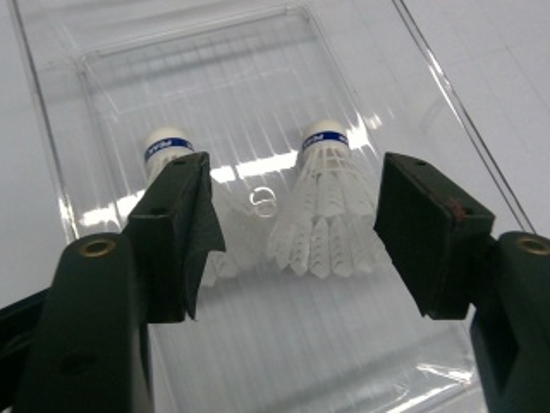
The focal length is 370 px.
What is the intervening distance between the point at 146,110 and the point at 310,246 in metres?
0.124

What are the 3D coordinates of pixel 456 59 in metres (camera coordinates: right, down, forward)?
(0.124, -0.101, 0.253)

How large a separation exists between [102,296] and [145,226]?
20 millimetres

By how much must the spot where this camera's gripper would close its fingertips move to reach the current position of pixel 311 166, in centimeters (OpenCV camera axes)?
(1.3, -1.5, 7.6)

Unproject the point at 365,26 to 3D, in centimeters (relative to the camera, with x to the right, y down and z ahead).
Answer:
(6.2, -12.3, 25.5)

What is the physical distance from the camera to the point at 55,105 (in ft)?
0.708

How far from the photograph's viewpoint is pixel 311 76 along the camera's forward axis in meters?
0.238

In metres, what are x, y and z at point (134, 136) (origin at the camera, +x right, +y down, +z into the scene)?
(-0.081, -0.040, 0.215)

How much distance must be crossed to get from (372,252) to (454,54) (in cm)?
15.9

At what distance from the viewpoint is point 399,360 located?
191 mm

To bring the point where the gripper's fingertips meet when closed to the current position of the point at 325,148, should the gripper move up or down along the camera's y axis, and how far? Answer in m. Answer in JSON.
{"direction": "up", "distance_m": 0.024}

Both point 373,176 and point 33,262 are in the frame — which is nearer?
point 33,262

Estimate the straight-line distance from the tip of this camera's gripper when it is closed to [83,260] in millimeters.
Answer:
58

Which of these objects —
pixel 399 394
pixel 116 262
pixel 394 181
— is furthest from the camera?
pixel 399 394

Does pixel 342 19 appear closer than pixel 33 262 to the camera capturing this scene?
No

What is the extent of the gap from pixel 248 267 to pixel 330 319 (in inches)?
2.00

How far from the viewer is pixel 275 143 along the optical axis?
0.221 m

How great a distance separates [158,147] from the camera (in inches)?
7.06

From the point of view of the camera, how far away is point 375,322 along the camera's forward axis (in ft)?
0.641

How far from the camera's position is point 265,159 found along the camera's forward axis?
21.8cm

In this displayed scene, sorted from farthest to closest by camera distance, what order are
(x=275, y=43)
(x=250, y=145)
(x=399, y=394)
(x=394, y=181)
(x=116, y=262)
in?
(x=275, y=43), (x=250, y=145), (x=399, y=394), (x=394, y=181), (x=116, y=262)

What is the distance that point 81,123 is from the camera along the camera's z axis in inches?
8.44

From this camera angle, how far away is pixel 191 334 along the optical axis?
0.186 meters

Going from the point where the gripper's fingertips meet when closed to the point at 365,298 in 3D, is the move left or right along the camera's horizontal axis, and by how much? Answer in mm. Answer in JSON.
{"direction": "right", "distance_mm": 43}

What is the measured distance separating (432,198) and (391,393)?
0.457 feet

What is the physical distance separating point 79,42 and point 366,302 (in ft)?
0.755
